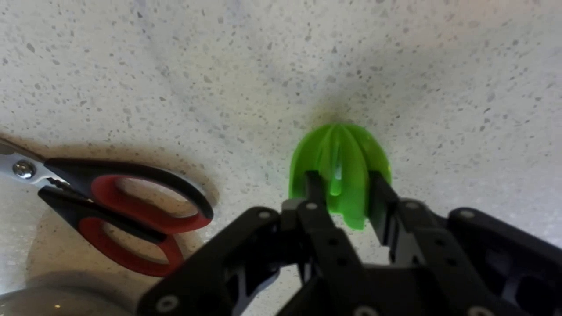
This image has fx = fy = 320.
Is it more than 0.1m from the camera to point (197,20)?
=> yep
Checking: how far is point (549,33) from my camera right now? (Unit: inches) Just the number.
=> 6.8
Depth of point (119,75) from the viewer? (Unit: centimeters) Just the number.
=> 19.0
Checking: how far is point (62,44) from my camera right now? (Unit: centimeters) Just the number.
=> 18.3
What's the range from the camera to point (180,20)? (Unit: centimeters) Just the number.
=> 17.5
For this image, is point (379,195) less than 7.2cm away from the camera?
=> nope
